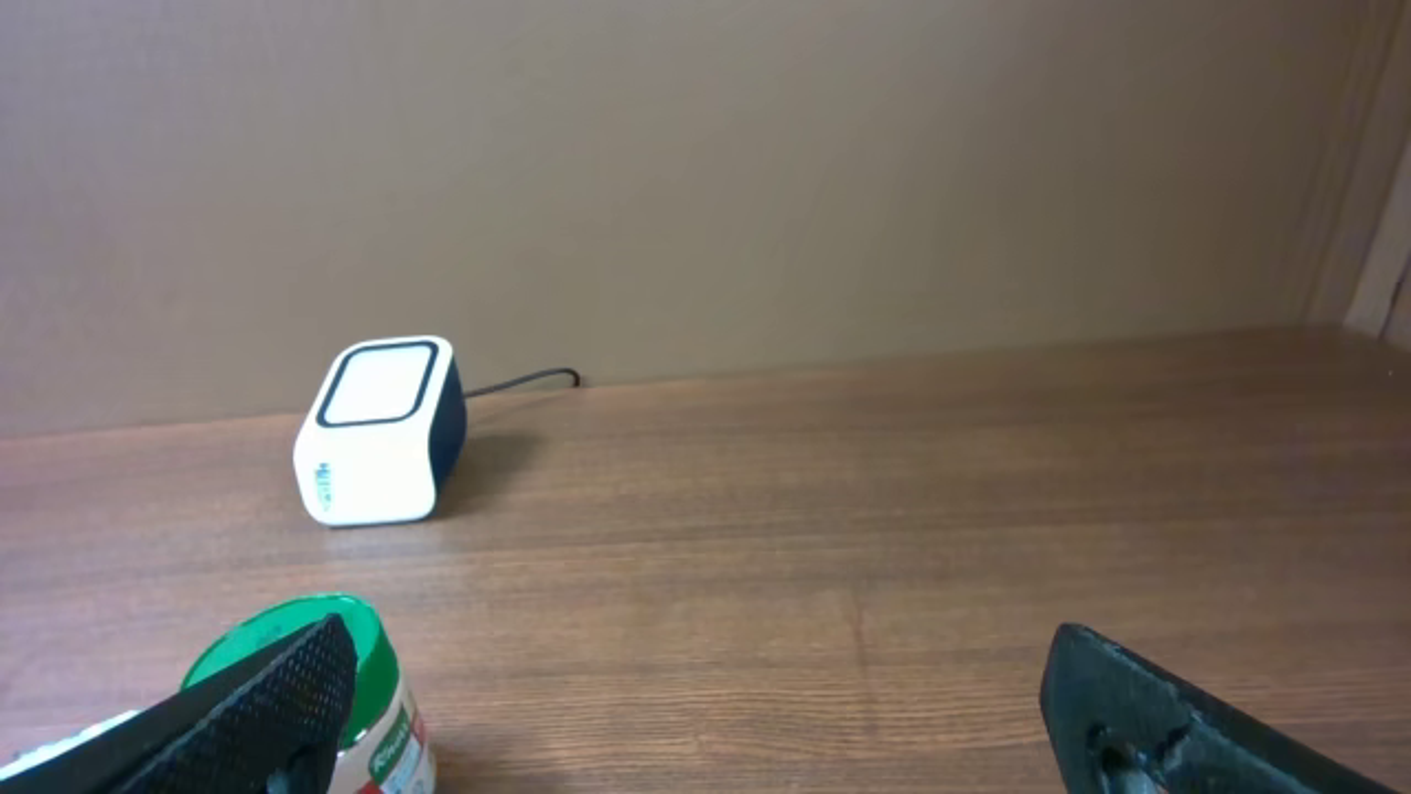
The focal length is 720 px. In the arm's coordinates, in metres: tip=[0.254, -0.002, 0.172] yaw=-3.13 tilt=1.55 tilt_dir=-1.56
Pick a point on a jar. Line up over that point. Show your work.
Jar: at (380, 739)
Going straight down, the gripper lands: below the picture
Error right in the picture ≈ -0.124 m
Error up in the picture ≈ 0.099 m
Picture right, in the arm's axes = (cos(yaw), sin(yaw)) = (cos(-3.13), sin(-3.13)) = (-1.000, -0.012)
Picture up, in the arm's axes = (-sin(yaw), cos(yaw)) = (0.012, -1.000)
Move = error right × picture right + error up × picture up = -0.124 × (-1.000, -0.012) + 0.099 × (0.012, -1.000) = (0.125, -0.098) m
Goal = tip + move = (0.254, -0.002) + (0.125, -0.098) = (0.379, -0.100) m
Length of the move = √(0.125² + (-0.098)²) = 0.159 m
Lined up before moving (within 0.02 m)? 0.159 ≥ 0.02, so no
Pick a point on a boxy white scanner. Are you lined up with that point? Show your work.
Boxy white scanner: at (380, 440)
Going straight down, the gripper lands: below the picture
Error right in the picture ≈ -0.218 m
Error up in the picture ≈ 0.327 m
Picture right, in the arm's axes = (cos(yaw), sin(yaw)) = (cos(-3.13), sin(-3.13)) = (-1.000, -0.012)
Picture up, in the arm's axes = (-sin(yaw), cos(yaw)) = (0.012, -1.000)
Move = error right × picture right + error up × picture up = -0.218 × (-1.000, -0.012) + 0.327 × (0.012, -1.000) = (0.222, -0.324) m
Goal = tip + move = (0.254, -0.002) + (0.222, -0.324) = (0.476, -0.326) m
Length of the move = √(0.222² + (-0.324)²) = 0.393 m
Lined up (within 0.02 m)? 0.393 ≥ 0.02, so no
